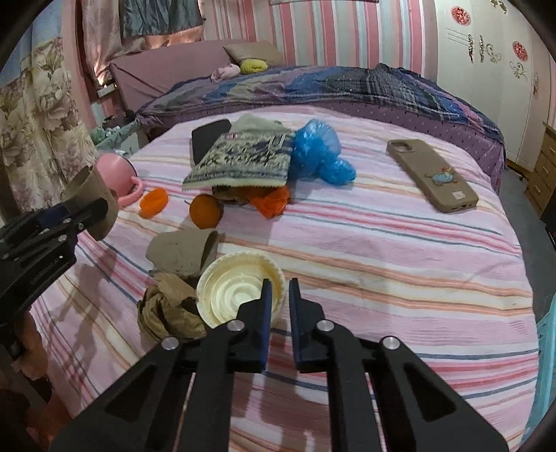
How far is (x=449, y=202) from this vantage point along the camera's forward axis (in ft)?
0.569

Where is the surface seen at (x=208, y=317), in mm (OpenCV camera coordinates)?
(-43, 57, 121)

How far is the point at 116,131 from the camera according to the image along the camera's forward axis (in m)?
0.992

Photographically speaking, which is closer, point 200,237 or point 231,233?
point 200,237

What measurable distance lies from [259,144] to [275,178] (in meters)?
0.071

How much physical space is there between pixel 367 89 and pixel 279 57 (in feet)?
6.889

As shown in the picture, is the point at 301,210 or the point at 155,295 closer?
the point at 155,295

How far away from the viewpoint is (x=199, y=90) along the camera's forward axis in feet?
3.518

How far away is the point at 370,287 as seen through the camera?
13.8cm

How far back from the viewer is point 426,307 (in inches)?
4.63

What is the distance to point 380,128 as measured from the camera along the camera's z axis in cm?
30.7

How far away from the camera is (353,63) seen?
1899mm

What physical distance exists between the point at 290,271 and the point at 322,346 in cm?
8.8

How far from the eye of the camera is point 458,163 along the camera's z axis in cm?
22.9

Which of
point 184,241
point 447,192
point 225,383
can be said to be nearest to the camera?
point 225,383

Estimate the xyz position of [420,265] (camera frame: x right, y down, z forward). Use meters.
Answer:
(0.113, 0.031, 0.141)

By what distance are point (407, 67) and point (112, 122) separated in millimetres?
2929

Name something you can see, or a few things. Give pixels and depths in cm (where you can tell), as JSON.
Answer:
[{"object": "blue plastic bag", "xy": [317, 153], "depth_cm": 20.9}, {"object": "brown phone case", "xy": [432, 174], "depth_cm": 20.6}, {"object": "light blue basket", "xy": [547, 348]}, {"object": "patterned pouch", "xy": [243, 160], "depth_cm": 19.0}, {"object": "flattened brown cup", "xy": [181, 249], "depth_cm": 15.0}, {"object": "cream plastic lid", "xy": [236, 292], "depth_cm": 14.1}]
